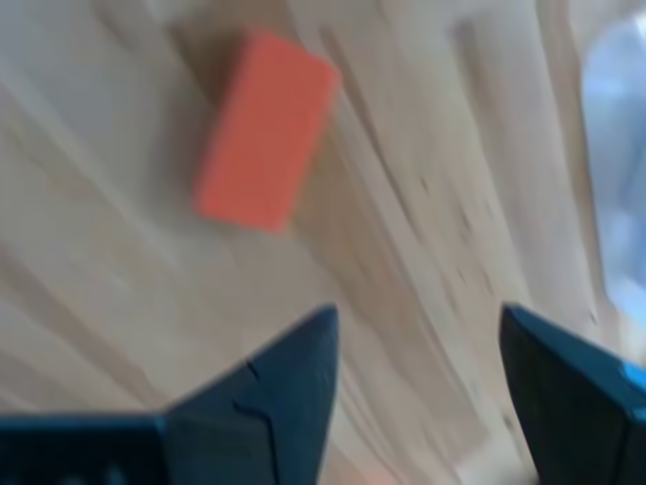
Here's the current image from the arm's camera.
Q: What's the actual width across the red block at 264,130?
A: 0.031 m
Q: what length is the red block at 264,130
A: 0.061 m
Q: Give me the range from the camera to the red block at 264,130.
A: 0.142 m
